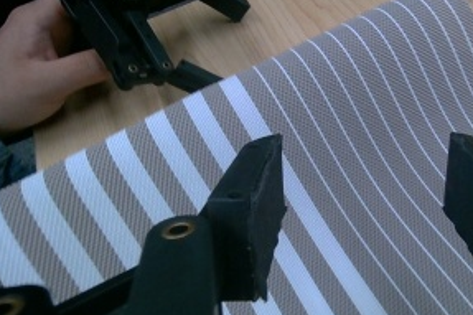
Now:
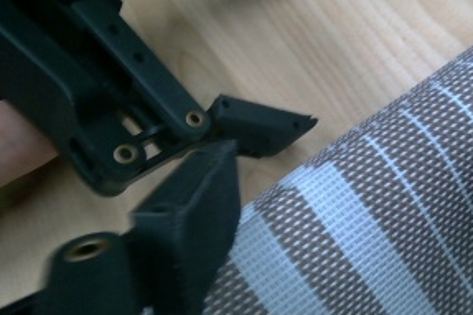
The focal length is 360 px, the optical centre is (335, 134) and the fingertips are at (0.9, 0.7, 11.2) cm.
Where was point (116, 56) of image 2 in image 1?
[139, 33]
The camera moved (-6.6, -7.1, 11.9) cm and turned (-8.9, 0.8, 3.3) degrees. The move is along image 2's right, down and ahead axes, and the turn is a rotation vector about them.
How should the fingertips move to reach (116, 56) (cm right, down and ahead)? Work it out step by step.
Same point in image 1: (139, 33)
Lens distortion: small
Without the rotation = (139, 33) rotated by (8.9, -0.8, -3.3) degrees = (114, -19)
Shift in y = -19 - 56 = -75 px
Pixels from centre = -19 - 134 = -153 px
Depth = (focal length * move down - pixels from centre * move ahead) / shift = (360 * (-7.1) - (-153) * 11.9) / (-75) = (-2556 - (-1820.7)) / (-75) = -735.3 / (-75) = 9.8 cm
Right of the camera = (x - centre x) * depth / focal length = (116 - 335) * 9.8 / 360 = -6.0 cm
Down from the camera = (y - centre y) * depth / focal length = (56 - 134) * 9.8 / 360 = -2.1 cm
From the fingertips = (right, down, depth) - fingertips = (-6.0, -2.1, 9.8) - (0.9, 0.7, 11.2) = (-6.9, -2.8, -1.4) cm
If I closed now, would that point be between the fingertips? no
